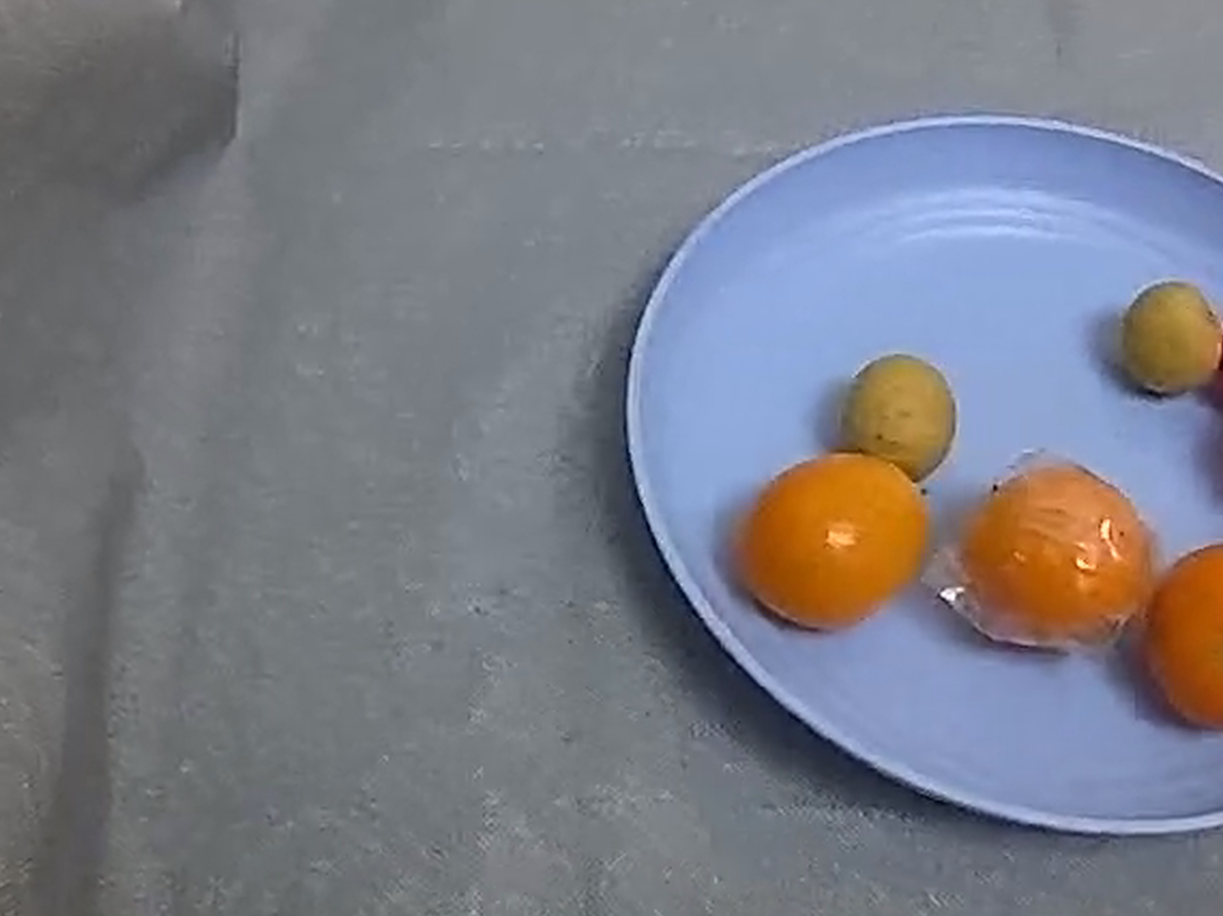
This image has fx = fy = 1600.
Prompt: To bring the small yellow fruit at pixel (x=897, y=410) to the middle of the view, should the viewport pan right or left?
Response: Right.

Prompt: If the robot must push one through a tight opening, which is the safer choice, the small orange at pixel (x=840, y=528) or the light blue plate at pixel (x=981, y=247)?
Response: The small orange.

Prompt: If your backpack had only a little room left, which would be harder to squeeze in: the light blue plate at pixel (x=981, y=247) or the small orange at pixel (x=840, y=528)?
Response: The light blue plate.

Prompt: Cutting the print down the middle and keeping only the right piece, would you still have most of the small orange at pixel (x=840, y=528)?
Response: Yes.

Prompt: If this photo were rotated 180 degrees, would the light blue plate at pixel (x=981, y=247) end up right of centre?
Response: No.

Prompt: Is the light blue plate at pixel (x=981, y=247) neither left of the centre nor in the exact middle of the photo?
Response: Yes.

